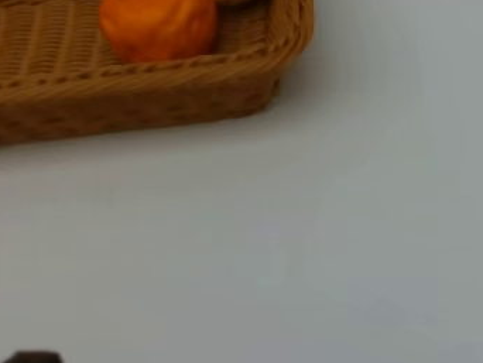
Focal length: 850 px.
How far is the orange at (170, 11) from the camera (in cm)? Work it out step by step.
True size ≈ 7.3 cm
Opposite edges: (99, 11), (216, 11)
Size in pixels = 216 − 99 = 117 px
Depth = focal length × true size / size in pixels = 850 × 7.3 / 117 = 53.0 cm
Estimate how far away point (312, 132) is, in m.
0.535
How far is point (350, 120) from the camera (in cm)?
54.0
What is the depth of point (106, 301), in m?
0.455
